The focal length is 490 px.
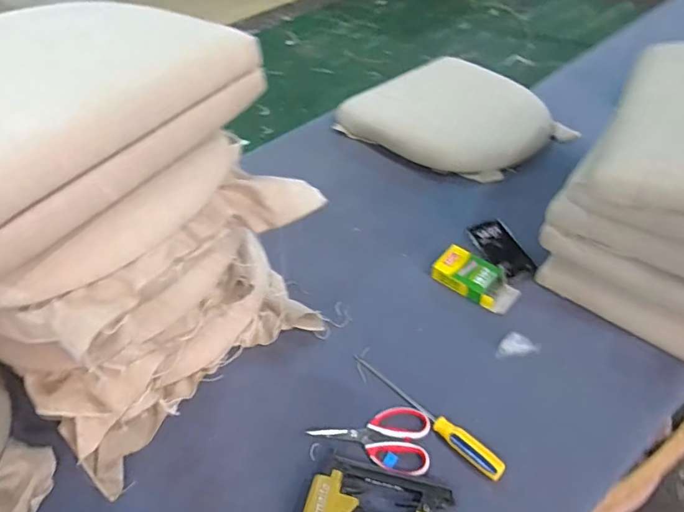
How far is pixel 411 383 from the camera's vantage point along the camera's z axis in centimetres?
85.2

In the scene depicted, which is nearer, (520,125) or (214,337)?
(214,337)

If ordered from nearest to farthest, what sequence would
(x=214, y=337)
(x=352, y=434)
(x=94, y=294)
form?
(x=94, y=294), (x=352, y=434), (x=214, y=337)

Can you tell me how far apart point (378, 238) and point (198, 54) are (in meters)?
0.541

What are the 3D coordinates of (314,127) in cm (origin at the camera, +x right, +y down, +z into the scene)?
(-7.6, -35.4, 135.4)

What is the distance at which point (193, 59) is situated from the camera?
0.613 metres

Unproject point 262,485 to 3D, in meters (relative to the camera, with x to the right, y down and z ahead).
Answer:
(-0.118, 0.339, 0.723)

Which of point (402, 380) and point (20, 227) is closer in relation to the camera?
point (20, 227)

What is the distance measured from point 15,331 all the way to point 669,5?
2.283 metres

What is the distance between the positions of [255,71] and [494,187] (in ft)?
2.199

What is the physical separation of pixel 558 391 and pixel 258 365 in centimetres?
50.0

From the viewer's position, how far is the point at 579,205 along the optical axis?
0.804 meters

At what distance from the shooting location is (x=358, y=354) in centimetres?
87.4

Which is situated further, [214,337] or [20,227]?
[214,337]

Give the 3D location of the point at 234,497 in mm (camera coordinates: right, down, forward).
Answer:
(-158, 354, 718)

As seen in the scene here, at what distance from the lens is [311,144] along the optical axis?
49.57 inches

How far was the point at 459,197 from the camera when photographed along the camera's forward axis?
3.635ft

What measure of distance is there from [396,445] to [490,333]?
0.890ft

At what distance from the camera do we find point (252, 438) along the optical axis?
2.540 ft

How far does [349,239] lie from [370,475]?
48.6 centimetres

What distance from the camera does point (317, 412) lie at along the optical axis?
2.634 ft

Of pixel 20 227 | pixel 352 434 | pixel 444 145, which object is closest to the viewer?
pixel 20 227

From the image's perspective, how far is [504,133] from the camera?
1.158 m
